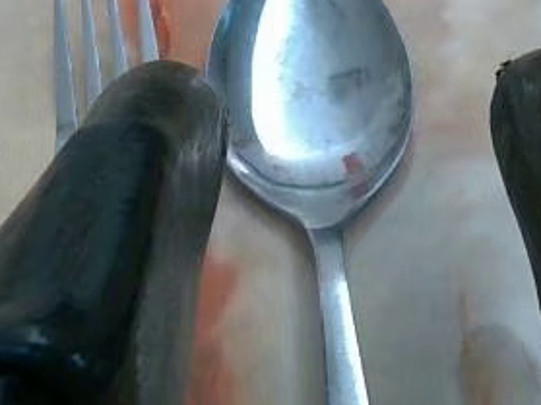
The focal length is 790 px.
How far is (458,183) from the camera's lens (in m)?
0.143

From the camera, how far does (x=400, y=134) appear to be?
0.146 m

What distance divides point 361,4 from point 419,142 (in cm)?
3.3

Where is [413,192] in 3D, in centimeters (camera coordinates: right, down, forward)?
(2.6, -0.2, 14.3)

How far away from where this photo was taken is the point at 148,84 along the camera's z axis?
0.093 m

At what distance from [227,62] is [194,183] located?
0.245 ft

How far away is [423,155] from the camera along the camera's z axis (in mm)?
148

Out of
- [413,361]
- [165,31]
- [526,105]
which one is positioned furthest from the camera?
[165,31]

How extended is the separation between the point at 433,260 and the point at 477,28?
64 millimetres

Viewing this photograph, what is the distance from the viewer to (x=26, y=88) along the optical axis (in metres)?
0.178

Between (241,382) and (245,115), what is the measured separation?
0.050 m

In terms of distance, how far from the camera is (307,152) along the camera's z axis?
14.3 centimetres

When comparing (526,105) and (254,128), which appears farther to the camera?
(254,128)

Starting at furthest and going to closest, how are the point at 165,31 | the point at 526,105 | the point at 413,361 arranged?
the point at 165,31
the point at 413,361
the point at 526,105

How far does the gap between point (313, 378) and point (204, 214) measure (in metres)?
0.039

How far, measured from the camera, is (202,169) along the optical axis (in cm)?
9.7

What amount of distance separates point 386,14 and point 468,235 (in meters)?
0.054

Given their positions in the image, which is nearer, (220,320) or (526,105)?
(526,105)

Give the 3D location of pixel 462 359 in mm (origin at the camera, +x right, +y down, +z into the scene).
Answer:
(30, 25, 123)

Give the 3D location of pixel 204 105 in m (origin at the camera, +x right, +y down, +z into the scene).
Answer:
(-0.008, -0.012, 0.099)

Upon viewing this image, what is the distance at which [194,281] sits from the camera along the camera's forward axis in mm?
94

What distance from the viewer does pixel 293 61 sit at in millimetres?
153

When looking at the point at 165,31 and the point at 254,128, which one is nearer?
the point at 254,128
